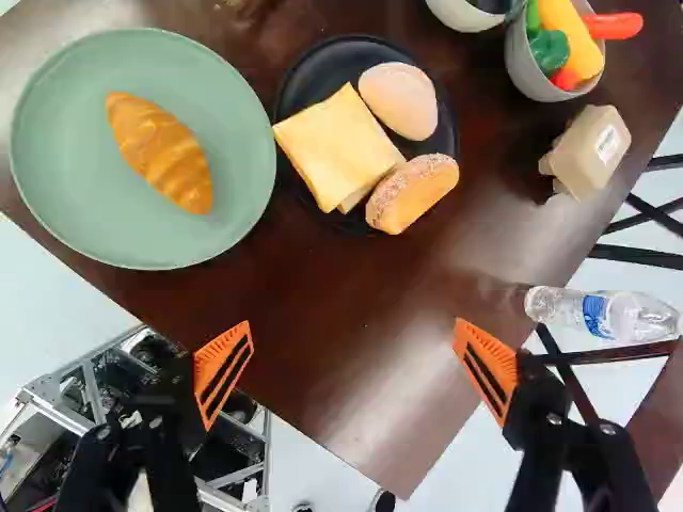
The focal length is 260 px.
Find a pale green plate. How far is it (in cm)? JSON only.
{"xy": [234, 127], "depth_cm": 29.7}
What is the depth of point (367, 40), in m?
0.33
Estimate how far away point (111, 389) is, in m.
0.60
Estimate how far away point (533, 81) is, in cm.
36.2
